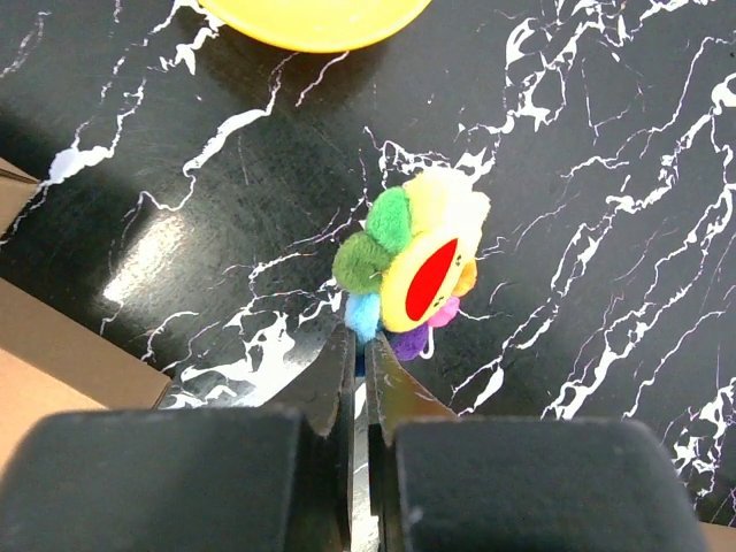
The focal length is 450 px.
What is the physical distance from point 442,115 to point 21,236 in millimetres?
210

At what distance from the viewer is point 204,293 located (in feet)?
0.72

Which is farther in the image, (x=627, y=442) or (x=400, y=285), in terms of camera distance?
(x=400, y=285)

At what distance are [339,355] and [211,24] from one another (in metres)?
0.18

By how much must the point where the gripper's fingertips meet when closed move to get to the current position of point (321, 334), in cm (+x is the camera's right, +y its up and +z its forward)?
(-2.3, -0.9, 8.5)

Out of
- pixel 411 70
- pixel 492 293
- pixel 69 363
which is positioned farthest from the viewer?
pixel 492 293

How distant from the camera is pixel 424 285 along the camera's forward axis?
0.14m

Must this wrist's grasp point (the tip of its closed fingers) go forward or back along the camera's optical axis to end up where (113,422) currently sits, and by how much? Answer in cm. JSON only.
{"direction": "back", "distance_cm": 11.5}

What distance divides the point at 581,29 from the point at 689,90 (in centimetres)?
8.5

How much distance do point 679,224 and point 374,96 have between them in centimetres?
21.2

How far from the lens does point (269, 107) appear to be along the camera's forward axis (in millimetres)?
218

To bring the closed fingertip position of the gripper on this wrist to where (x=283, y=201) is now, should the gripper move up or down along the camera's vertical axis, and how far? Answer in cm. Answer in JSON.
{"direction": "up", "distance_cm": 5.8}

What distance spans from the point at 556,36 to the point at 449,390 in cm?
21.0

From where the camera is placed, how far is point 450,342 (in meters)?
0.25

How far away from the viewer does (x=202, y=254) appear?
21.6 cm

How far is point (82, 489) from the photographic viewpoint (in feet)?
0.10

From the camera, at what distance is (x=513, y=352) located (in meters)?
0.26

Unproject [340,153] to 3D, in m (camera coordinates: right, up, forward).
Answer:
(-0.015, 0.064, 0.228)

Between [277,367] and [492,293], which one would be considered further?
[492,293]

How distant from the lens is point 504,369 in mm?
262

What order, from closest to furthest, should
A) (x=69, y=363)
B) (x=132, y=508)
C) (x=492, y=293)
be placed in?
(x=132, y=508) → (x=69, y=363) → (x=492, y=293)

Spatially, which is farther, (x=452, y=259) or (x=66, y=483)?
(x=452, y=259)

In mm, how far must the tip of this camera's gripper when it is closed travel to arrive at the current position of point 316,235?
94

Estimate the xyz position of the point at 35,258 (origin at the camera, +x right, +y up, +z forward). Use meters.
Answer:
(-0.150, 0.010, 0.199)

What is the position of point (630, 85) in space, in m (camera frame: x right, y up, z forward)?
(0.157, 0.117, 0.266)

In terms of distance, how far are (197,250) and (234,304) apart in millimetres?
31

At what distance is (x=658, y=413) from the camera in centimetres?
29.3
